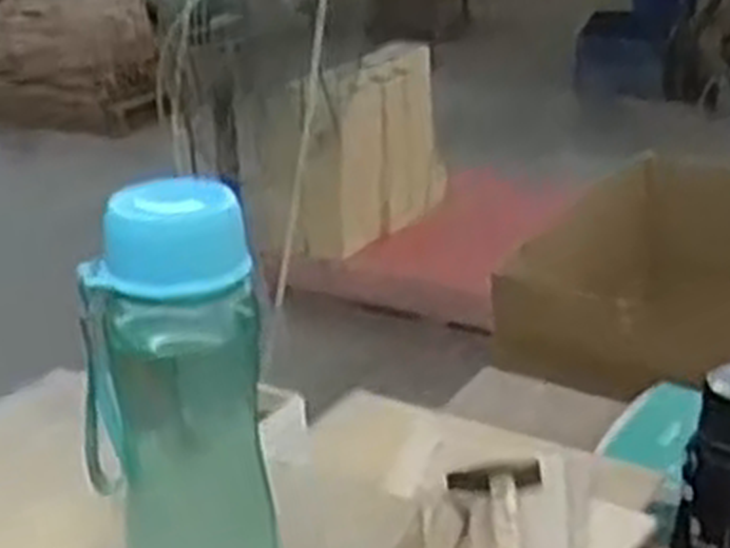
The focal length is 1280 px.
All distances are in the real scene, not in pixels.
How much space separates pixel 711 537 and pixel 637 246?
0.969 m

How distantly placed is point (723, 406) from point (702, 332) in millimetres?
495

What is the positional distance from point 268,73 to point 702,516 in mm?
1066

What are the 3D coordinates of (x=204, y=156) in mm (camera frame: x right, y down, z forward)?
(-258, -188, 2063)

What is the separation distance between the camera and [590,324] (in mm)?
1641

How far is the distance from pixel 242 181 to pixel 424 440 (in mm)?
1072

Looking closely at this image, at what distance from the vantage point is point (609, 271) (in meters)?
2.089

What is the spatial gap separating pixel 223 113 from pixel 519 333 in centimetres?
62.8

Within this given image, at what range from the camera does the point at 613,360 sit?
1.616 m

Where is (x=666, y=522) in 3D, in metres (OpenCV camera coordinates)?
(0.281, 0.231, 1.180)

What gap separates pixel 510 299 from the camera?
1711 mm

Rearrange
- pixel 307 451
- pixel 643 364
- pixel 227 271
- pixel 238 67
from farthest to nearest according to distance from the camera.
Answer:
pixel 238 67
pixel 643 364
pixel 307 451
pixel 227 271

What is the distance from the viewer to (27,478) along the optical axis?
755 mm

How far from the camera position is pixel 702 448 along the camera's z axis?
3.681ft

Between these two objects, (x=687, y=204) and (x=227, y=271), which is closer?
(x=227, y=271)

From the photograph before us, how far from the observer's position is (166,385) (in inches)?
22.82

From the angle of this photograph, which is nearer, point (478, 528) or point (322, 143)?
point (478, 528)

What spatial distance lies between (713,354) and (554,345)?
0.704ft

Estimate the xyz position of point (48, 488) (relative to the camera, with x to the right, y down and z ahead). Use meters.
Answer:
(-0.187, 0.126, 0.752)

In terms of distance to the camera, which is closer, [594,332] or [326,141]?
[594,332]

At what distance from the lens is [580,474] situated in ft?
3.415

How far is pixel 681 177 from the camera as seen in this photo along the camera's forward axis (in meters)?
1.994

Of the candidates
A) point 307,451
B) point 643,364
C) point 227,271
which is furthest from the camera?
point 643,364
